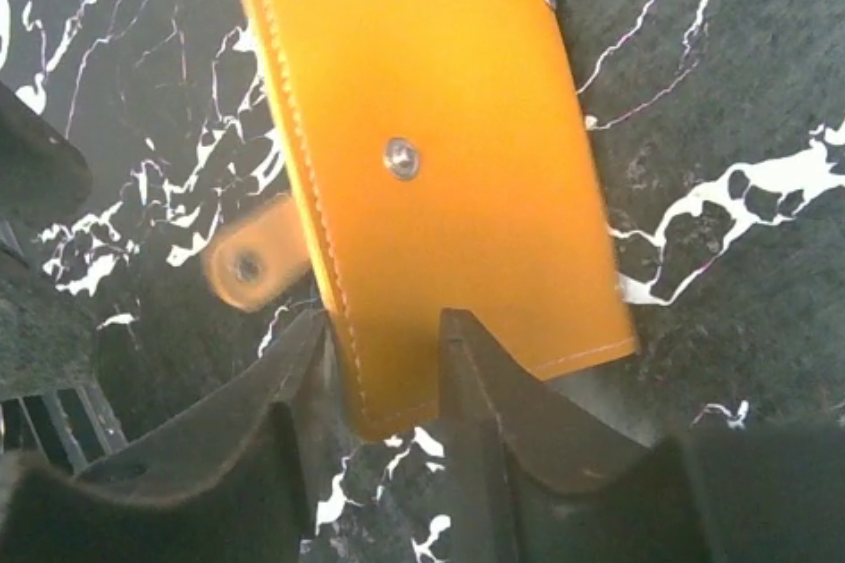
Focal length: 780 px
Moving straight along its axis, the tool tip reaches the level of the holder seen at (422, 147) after 3.4 cm.
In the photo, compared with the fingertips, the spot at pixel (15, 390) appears lower.
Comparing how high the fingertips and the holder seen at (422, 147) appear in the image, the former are lower.
